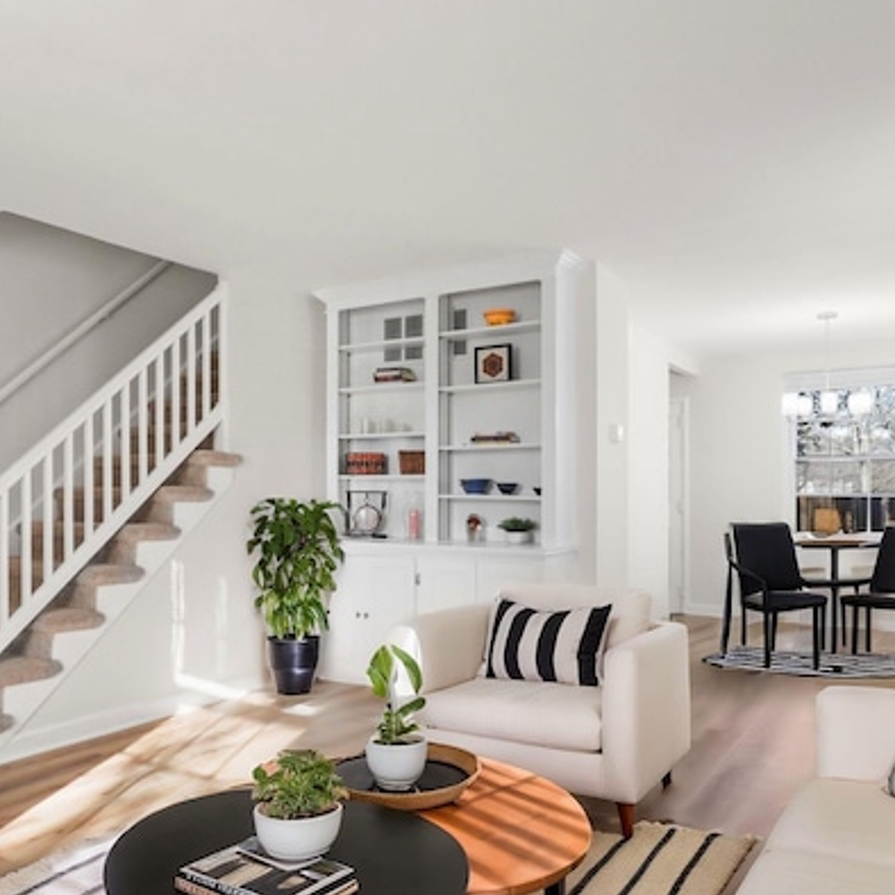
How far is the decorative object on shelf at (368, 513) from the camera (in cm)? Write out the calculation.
Endpoints: (366, 489), (366, 537)
True size ≈ 31.2 cm
Size in the image = 537 - 489 = 48 px
Focal length ≈ 870 px
Depth = focal length * true size / size in the image = 870 * 31.2 / 48 = 565.5 cm
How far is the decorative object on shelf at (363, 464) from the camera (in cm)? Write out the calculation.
Endpoints: (343, 463), (387, 463)
True size ≈ 28.8 cm
Size in the image = 387 - 343 = 44 px
Depth = focal length * true size / size in the image = 870 * 28.8 / 44 = 569.5 cm
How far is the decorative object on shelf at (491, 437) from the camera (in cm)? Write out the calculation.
Endpoints: (469, 439), (520, 437)
True size ≈ 30.2 cm
Size in the image = sqrt((520 - 469)^2 + (439 - 437)^2) = 51 px
Depth = focal length * true size / size in the image = 870 * 30.2 / 51 = 515.2 cm
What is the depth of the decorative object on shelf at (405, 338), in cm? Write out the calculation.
Endpoints: (404, 315), (404, 361)
True size ≈ 28.9 cm
Size in the image = 361 - 315 = 46 px
Depth = focal length * true size / size in the image = 870 * 28.9 / 46 = 546.6 cm
